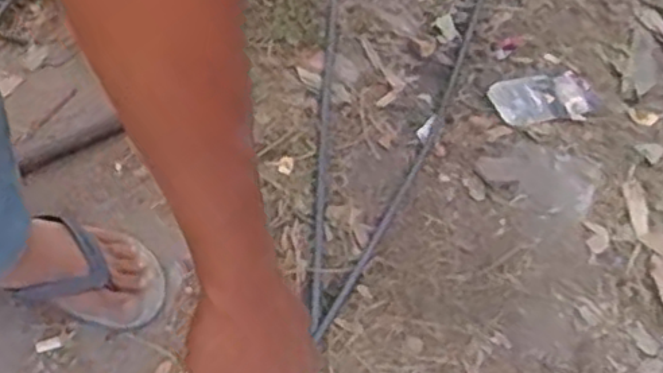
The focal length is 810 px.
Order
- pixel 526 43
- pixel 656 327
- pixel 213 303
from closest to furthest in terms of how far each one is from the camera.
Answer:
pixel 213 303, pixel 656 327, pixel 526 43

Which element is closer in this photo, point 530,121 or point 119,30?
point 119,30

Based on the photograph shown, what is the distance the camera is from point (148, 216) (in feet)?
3.06

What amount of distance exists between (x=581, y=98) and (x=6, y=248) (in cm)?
75.1

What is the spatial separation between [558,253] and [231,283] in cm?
63.6

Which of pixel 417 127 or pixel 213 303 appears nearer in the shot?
pixel 213 303

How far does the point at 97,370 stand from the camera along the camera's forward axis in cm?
83.0

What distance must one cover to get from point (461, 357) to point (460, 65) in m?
0.41

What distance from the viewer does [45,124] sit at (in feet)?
3.23

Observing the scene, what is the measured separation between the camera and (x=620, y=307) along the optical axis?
96.4 centimetres

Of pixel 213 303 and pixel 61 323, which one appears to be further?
pixel 61 323

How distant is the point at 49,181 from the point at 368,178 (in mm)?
388

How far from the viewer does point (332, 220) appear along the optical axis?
0.96 meters

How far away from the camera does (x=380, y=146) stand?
103.0cm

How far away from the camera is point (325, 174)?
982mm

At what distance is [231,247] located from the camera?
0.42 m

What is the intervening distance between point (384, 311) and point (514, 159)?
0.28m

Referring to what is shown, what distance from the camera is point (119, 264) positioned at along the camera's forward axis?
0.87m

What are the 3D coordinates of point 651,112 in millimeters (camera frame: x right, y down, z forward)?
(419, -98, 1122)

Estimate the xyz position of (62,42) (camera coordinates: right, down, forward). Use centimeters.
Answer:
(-36.3, -19.5, 105.3)

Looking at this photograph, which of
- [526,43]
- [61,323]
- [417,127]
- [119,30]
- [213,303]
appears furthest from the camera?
[526,43]

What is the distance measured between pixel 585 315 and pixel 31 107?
717 millimetres

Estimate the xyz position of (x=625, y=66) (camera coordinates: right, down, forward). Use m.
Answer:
(0.395, -0.163, 1.146)
